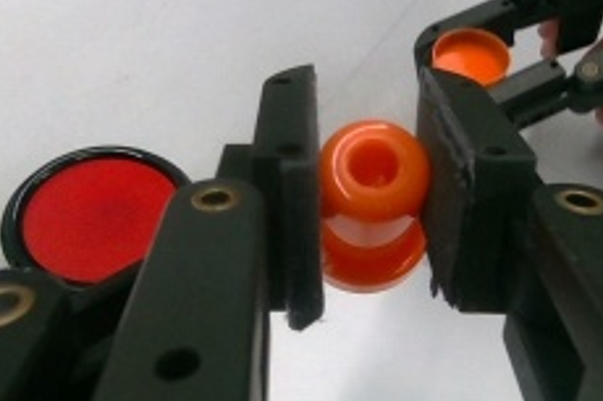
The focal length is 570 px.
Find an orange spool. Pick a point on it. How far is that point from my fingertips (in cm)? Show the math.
Where the fingertips would meet: pixel (353, 146), depth ≈ 10.8 cm
Orange spool: pixel (370, 155), depth ≈ 10.2 cm
Ahead = object depth - fingertip depth = 10.2 - 10.8 = -0.6 cm
Right of the fingertips ≈ 0.3 cm
Down from the fingertips ≈ 0.2 cm
Straight-line distance = sqrt(ahead^2 + right^2 + down^2) = sqrt((-0.6)^2 + 0.3^2 + 0.2^2) = 0.7 cm
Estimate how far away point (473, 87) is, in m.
0.102
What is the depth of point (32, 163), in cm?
22.9
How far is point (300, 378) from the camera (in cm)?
19.3
